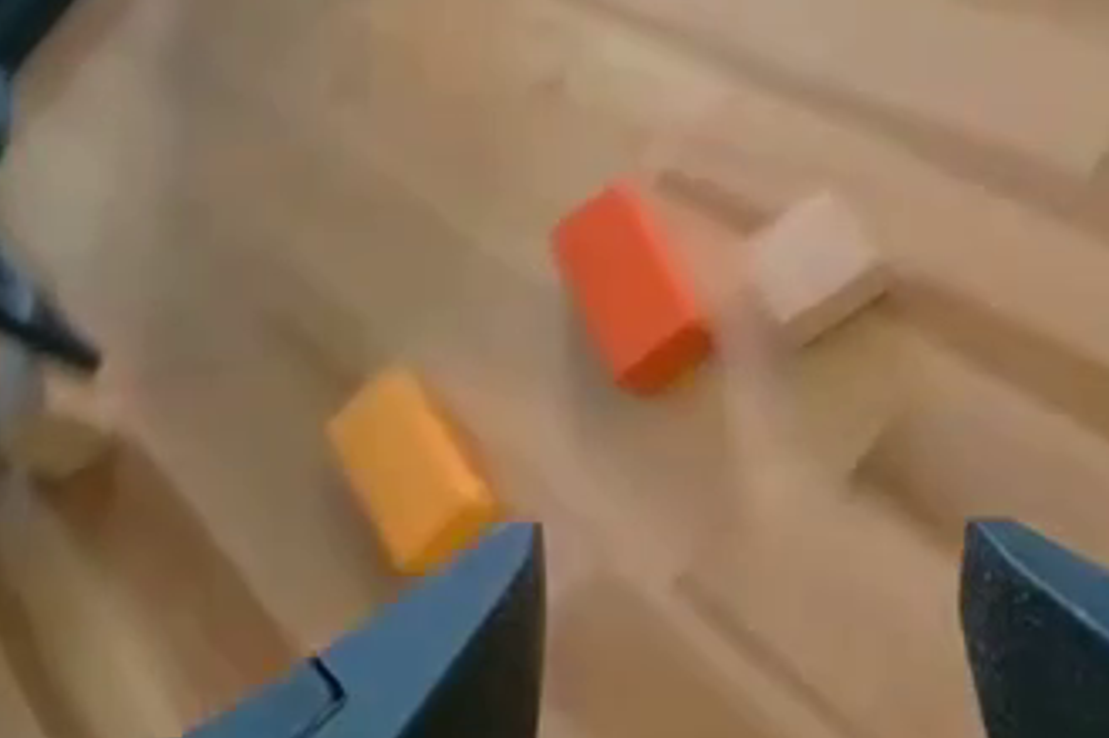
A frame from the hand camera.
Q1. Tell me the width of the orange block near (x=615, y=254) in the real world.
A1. About 3.0 cm, judging by the image.

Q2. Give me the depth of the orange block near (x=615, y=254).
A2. Its depth is about 31.7 cm.

